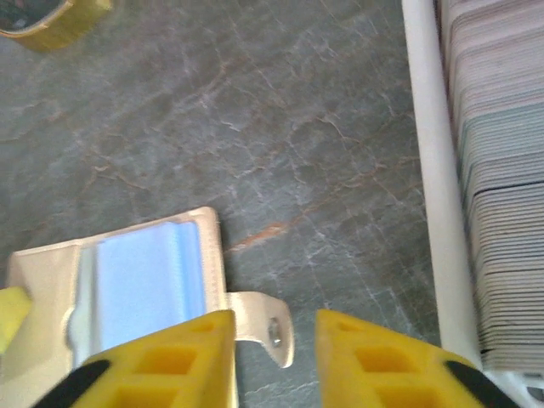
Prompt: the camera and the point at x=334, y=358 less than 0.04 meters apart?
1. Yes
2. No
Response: 2

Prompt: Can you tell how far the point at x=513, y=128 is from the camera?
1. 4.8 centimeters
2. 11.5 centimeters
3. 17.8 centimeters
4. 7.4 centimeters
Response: 4

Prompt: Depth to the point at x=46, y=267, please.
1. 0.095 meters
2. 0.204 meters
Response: 2

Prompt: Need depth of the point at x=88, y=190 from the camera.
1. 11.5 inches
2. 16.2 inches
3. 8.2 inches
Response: 3

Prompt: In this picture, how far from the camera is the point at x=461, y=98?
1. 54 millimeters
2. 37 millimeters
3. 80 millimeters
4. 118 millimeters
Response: 3

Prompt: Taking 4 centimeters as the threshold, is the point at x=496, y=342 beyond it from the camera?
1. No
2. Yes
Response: 2

